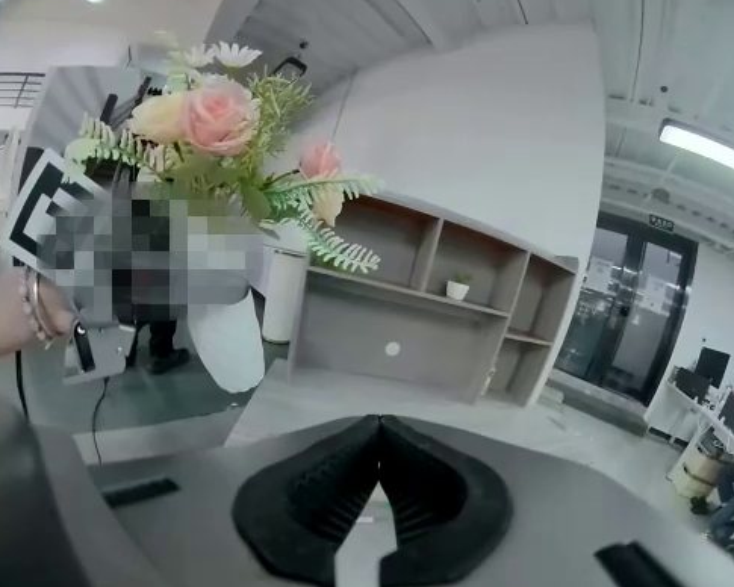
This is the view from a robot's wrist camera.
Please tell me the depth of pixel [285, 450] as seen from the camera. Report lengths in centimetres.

It's about 7.0 centimetres away.

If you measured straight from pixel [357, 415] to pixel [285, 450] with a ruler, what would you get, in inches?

roughly 22.0 inches

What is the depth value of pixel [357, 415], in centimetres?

56.1 centimetres, roughly.

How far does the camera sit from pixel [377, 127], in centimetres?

The depth is 153.1 centimetres.

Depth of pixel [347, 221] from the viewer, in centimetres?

I'd estimate 68.8 centimetres.

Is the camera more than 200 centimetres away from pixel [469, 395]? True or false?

false

